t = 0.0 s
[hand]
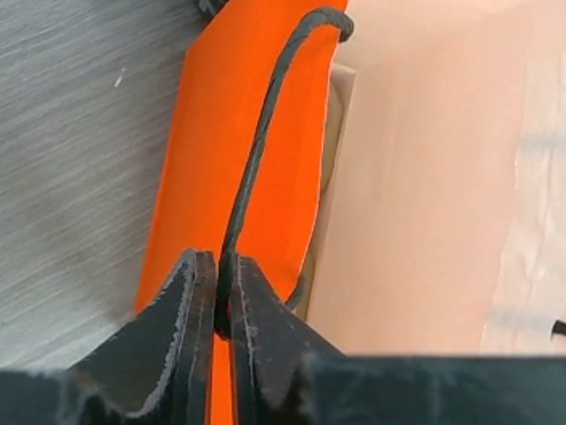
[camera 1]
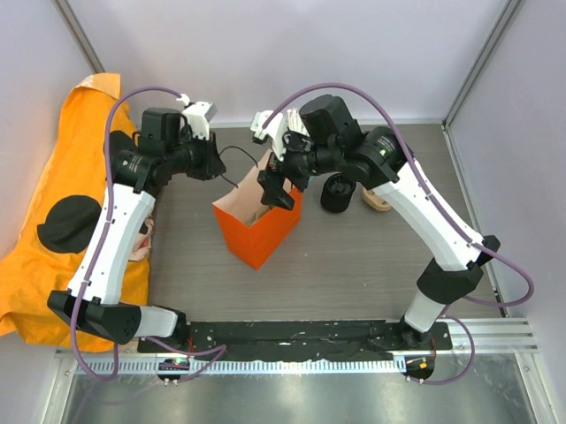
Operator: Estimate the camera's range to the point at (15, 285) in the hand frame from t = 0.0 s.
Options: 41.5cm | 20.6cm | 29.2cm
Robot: 41.5cm
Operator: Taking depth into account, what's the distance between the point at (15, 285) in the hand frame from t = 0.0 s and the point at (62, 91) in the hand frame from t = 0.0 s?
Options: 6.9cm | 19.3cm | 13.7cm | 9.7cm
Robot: 13.7cm
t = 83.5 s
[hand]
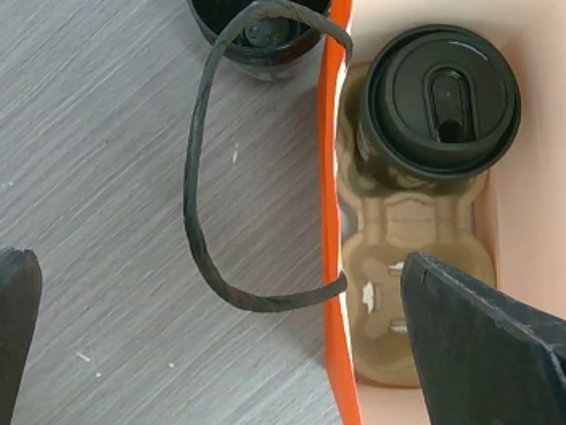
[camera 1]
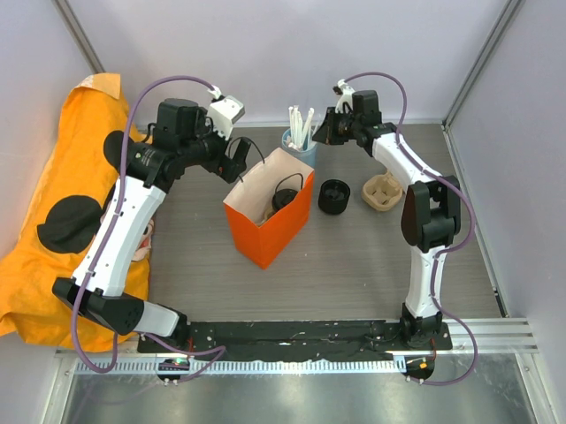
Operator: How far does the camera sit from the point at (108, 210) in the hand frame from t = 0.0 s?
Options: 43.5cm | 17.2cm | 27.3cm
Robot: 43.5cm
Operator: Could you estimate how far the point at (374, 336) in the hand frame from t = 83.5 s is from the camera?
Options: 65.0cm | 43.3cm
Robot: 43.3cm
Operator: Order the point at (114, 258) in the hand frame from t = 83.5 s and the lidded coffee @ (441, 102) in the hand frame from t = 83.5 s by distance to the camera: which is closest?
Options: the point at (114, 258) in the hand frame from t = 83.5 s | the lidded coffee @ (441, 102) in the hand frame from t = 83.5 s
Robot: the lidded coffee @ (441, 102) in the hand frame from t = 83.5 s
